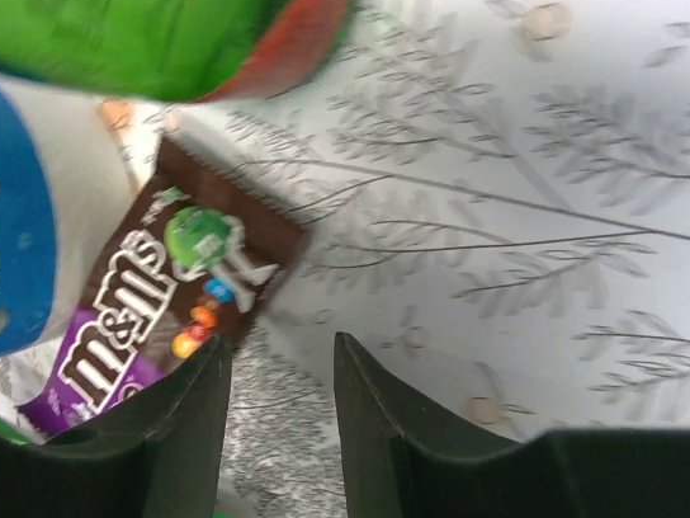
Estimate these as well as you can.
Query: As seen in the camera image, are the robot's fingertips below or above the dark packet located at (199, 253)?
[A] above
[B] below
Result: B
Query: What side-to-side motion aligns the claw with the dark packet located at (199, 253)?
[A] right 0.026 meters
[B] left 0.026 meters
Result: B
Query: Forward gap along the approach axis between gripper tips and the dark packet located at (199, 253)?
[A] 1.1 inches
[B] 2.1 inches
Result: A
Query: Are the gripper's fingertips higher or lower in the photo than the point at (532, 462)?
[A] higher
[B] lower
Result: A
